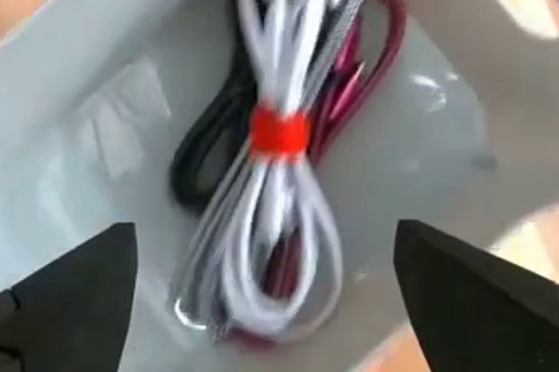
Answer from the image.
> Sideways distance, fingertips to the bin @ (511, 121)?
right by 102 mm
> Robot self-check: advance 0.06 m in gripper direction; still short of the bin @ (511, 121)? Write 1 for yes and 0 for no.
1
